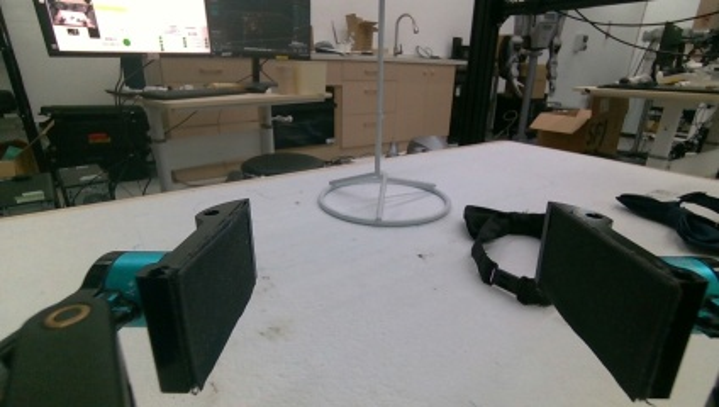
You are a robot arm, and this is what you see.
The camera sees the spot at pixel (516, 66) at a depth of 10.9 feet.
Looking through the camera, the spot at pixel (563, 372) is about 0.6 feet away.
When the spot at pixel (33, 189) and the spot at pixel (312, 251) are compared by distance to the camera, the closer is the spot at pixel (312, 251).
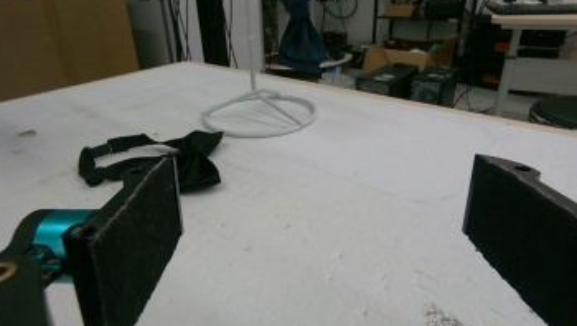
The camera sees the spot at pixel (262, 262) at a depth of 0.7 feet.
Looking through the camera, the spot at pixel (211, 254) is about 0.7 feet away.
When the spot at pixel (144, 254) and the spot at pixel (332, 2) are compared by distance to the camera, the closer is the spot at pixel (144, 254).
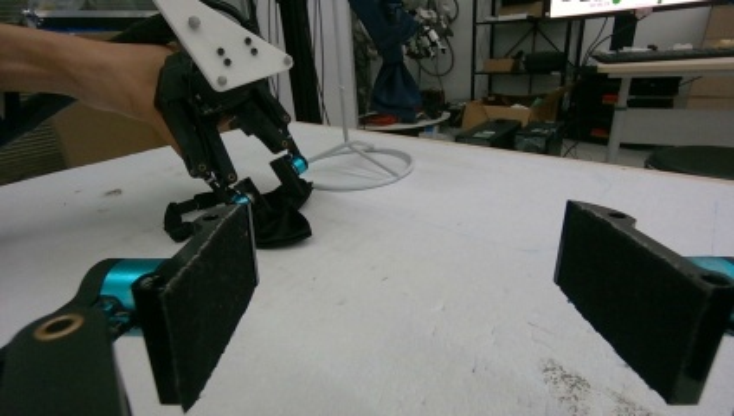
The camera sees the spot at pixel (392, 59) at a depth of 1.1 feet.
Looking through the camera, the spot at pixel (298, 78) is about 4.5 feet away.
When the spot at pixel (563, 115) and the spot at pixel (263, 364) are compared by distance to the camera, the closer is the spot at pixel (263, 364).
